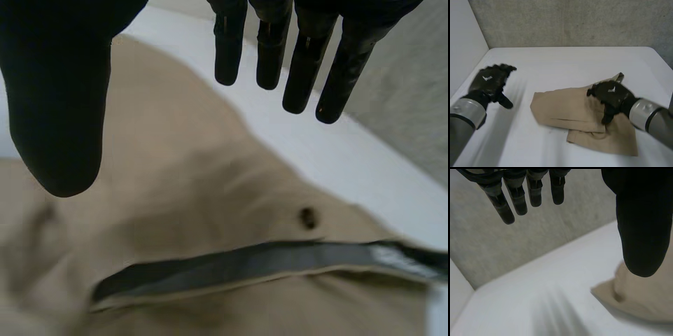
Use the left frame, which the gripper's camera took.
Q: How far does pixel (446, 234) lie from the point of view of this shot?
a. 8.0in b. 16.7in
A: b.
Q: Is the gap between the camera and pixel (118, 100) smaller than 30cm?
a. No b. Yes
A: a.
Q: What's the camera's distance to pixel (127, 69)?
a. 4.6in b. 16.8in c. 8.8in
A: b.
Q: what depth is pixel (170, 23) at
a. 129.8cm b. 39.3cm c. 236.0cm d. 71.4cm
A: d.
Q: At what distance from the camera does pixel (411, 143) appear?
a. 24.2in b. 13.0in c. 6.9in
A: a.
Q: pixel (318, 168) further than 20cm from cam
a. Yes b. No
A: a.
